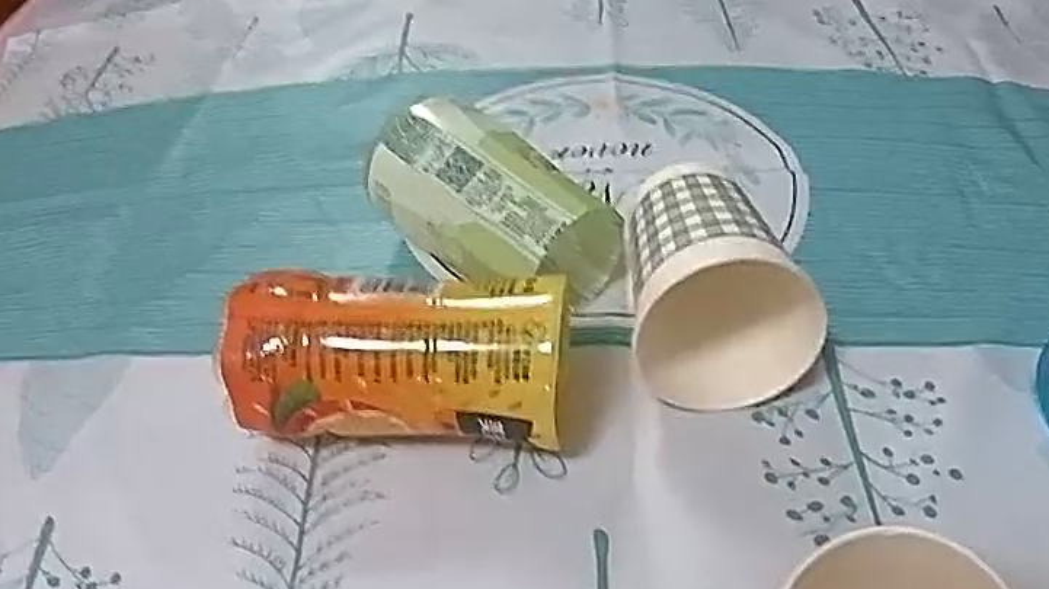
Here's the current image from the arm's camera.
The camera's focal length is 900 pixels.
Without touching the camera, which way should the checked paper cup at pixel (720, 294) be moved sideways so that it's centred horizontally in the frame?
left
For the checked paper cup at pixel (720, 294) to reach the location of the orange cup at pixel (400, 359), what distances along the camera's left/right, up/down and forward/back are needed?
left: 0.113 m, down: 0.025 m and back: 0.011 m
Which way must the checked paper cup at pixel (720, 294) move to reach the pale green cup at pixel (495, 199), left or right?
left
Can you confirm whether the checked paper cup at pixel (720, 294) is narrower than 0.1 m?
yes
